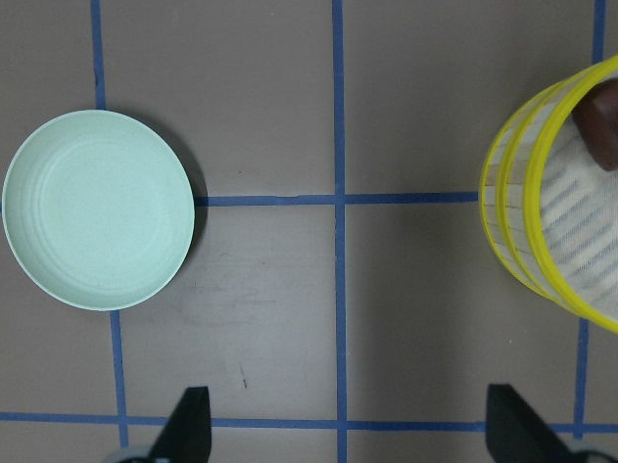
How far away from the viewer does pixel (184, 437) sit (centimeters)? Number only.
11.8
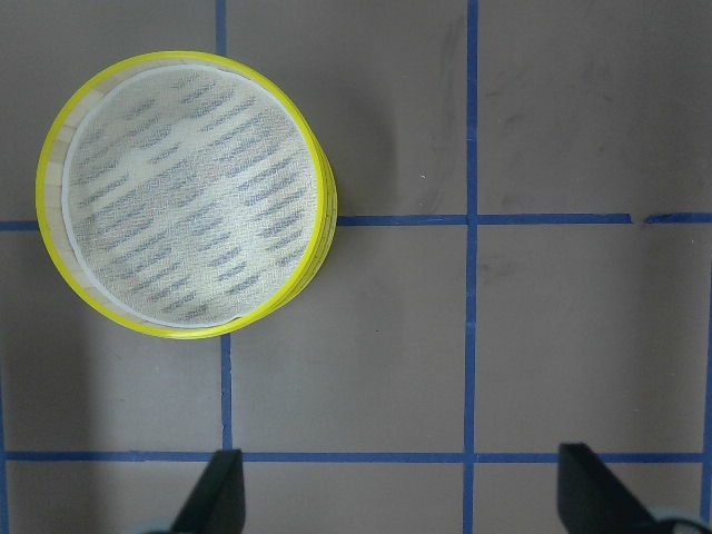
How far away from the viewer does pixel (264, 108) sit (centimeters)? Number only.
40.4
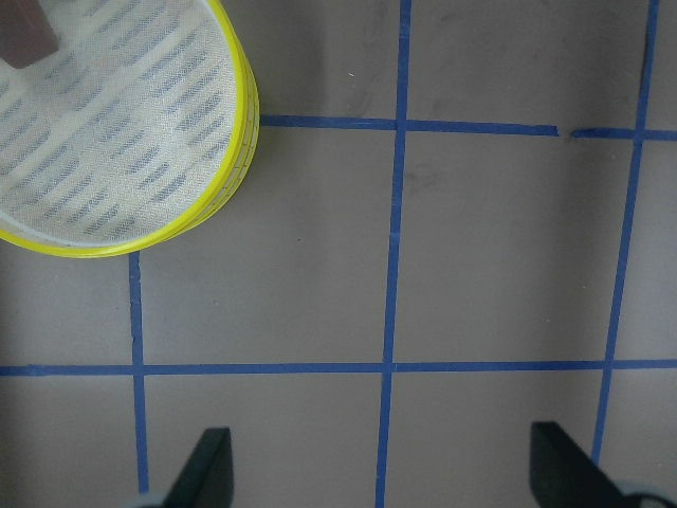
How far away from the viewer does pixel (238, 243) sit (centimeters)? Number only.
45.8
